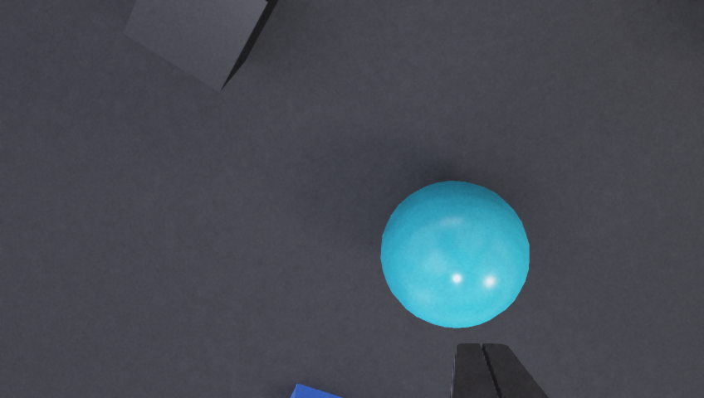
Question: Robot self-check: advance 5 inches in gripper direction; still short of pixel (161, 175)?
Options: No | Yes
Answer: No

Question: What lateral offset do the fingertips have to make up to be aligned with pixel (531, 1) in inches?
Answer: right by 0.6 inches

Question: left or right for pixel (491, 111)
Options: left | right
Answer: right

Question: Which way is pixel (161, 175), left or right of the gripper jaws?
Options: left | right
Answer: left

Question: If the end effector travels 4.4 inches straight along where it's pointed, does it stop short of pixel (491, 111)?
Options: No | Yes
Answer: No

